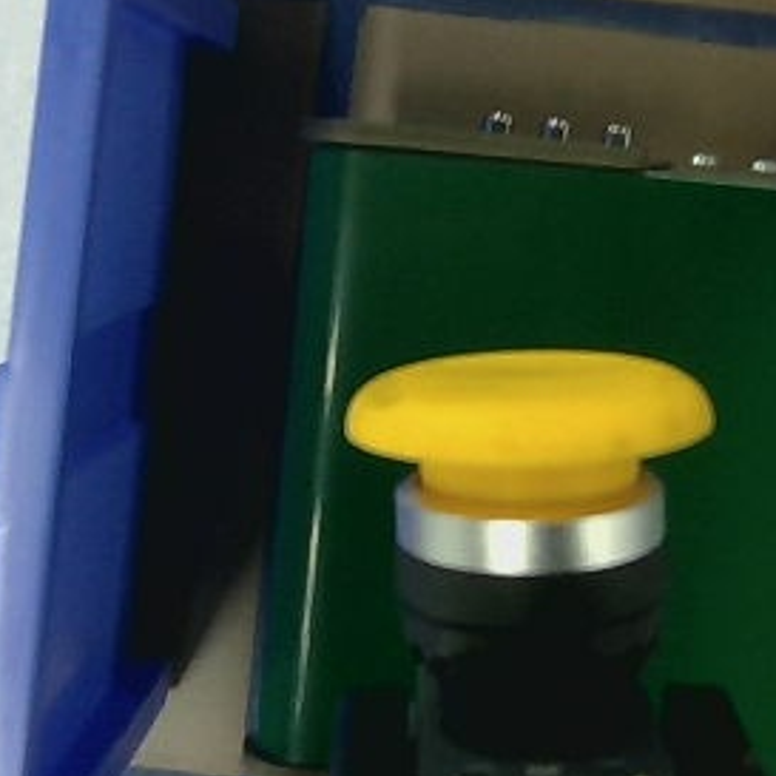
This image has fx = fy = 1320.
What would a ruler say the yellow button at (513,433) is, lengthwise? 3.9 cm
